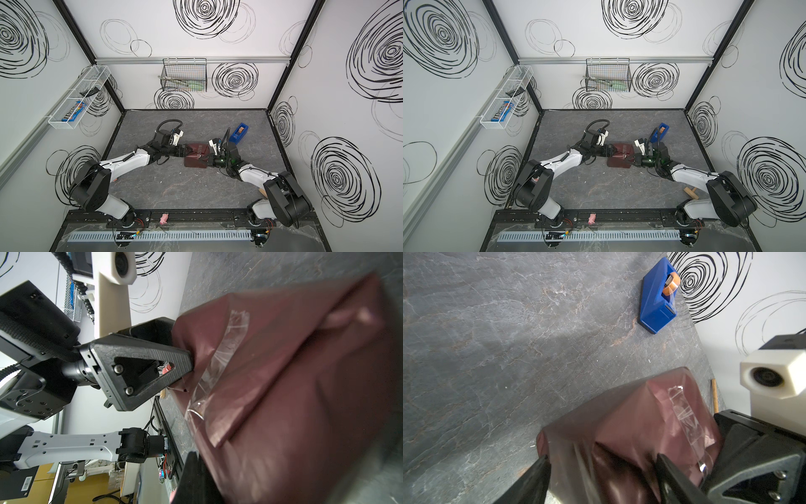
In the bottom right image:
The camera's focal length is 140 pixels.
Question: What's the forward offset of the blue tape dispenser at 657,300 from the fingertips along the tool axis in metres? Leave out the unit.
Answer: 0.285

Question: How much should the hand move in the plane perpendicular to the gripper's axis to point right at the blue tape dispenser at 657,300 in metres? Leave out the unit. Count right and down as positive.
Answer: (0.119, -0.094)

